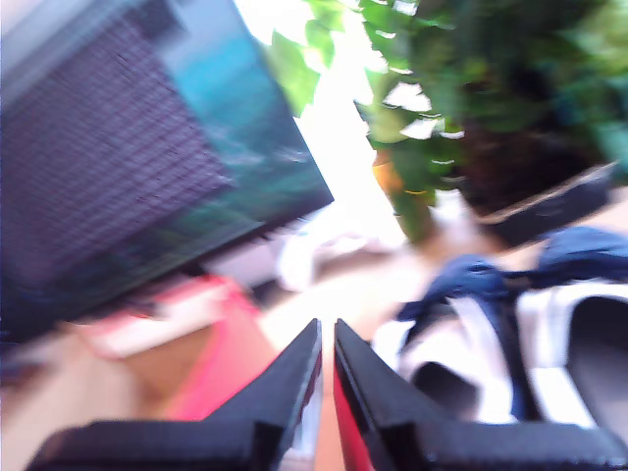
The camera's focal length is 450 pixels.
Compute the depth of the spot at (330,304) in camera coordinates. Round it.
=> 21 in.
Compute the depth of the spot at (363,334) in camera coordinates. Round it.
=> 18 in.
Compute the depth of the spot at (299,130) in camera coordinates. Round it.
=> 18 in.
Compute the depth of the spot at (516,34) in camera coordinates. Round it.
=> 15 in.
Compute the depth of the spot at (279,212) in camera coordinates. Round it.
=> 19 in.
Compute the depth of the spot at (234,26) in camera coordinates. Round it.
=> 17 in.
